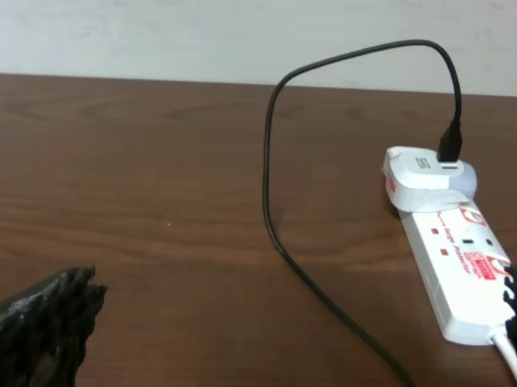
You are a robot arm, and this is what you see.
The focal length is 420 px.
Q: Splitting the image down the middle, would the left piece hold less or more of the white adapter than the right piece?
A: Less.
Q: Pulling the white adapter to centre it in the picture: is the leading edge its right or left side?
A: Left.
